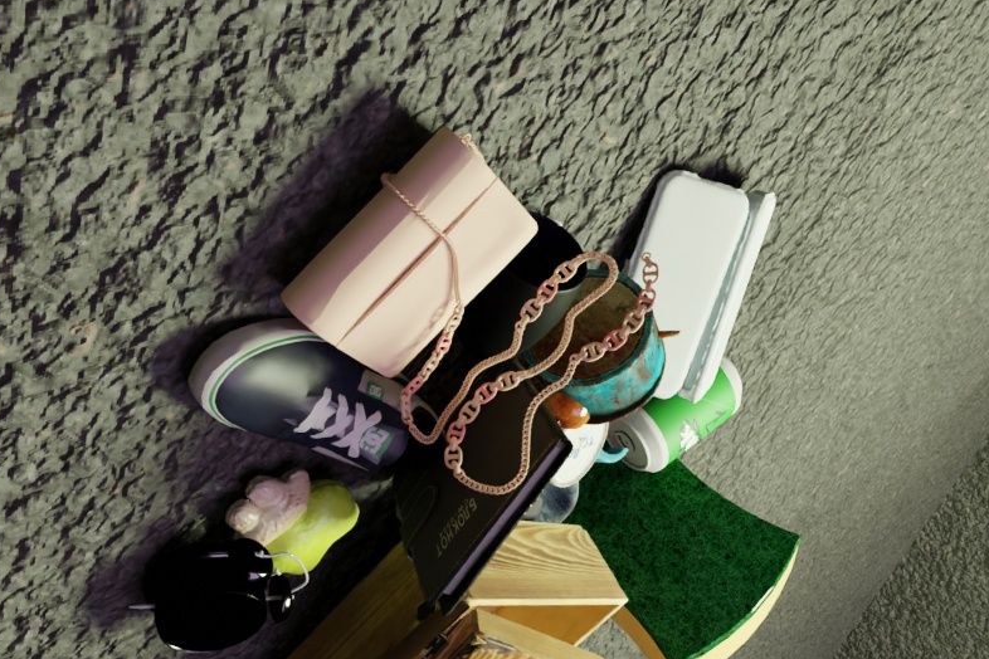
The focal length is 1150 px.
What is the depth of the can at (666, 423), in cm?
121.8
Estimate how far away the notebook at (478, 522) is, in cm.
89.4
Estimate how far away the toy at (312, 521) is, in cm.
89.2
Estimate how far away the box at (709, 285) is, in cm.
106.7
